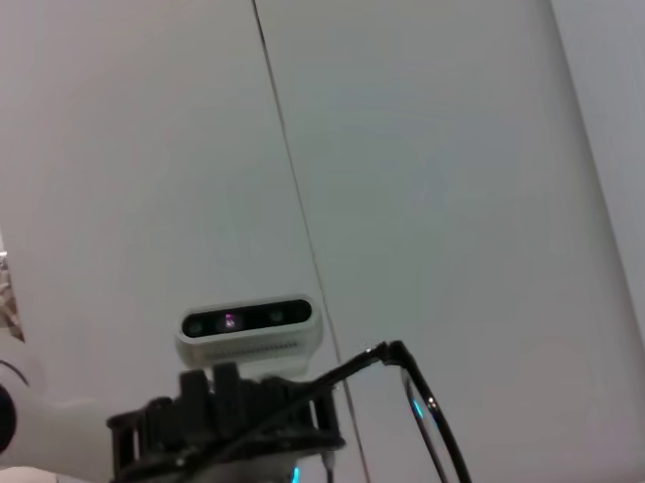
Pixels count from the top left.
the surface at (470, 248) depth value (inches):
31.5
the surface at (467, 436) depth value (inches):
31.3
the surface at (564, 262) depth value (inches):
32.1
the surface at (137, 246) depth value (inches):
30.1
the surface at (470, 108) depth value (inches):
31.6
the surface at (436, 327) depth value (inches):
31.3
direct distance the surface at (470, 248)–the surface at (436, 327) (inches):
4.5
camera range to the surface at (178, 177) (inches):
30.3
